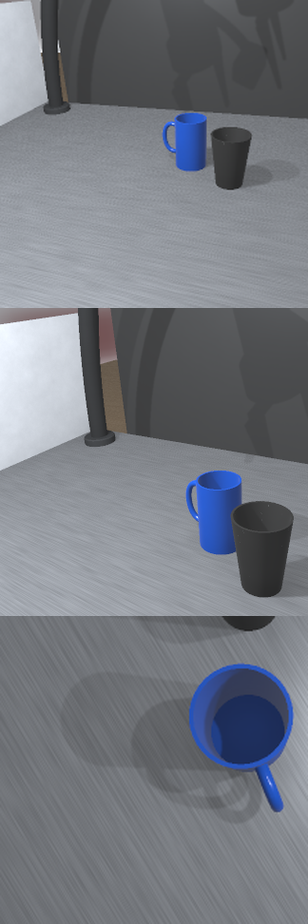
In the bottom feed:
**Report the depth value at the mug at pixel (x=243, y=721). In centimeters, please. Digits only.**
47.2

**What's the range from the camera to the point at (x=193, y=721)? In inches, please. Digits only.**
14.7

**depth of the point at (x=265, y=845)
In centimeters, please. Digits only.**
47.0

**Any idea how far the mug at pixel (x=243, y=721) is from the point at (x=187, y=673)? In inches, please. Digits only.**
2.6

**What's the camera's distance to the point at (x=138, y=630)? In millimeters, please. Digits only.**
498

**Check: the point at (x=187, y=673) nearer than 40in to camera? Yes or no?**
yes

